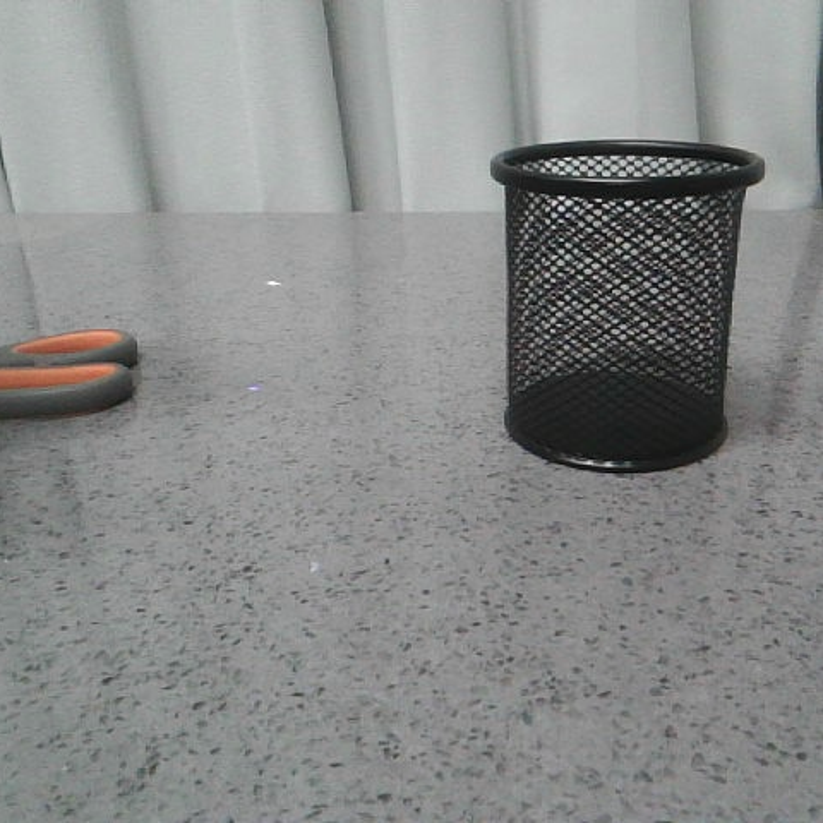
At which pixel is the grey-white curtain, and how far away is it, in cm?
(108, 105), 64.0 cm
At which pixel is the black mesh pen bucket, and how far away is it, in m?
(623, 319), 0.259 m
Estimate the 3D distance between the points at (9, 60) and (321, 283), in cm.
27.3
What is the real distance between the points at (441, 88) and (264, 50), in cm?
13.1
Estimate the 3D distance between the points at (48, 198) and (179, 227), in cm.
9.7
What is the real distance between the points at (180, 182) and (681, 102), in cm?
41.3
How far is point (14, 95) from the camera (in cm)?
63.2
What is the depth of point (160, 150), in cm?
69.6
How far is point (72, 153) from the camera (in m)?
0.65
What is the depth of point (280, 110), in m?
0.64
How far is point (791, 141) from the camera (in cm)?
68.6
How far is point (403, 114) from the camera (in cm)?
64.6
